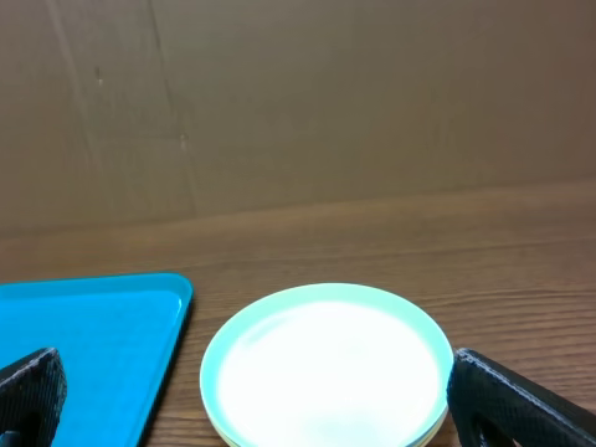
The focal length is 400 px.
Comparing how far the spot at (171, 144) and the spot at (451, 236) are from the camera, the nearer is the spot at (451, 236).
The distance from the camera to the spot at (548, 45) is 54.6 centimeters.
The depth of the cardboard wall near (258, 99) is 56.5 centimeters.
When the spot at (525, 281) and the spot at (113, 128) are compared by camera distance, the farther is the spot at (113, 128).
By my estimate, the spot at (263, 270) is 47.6 centimeters from the camera.
The spot at (195, 212) is at a depth of 63.9 centimeters.
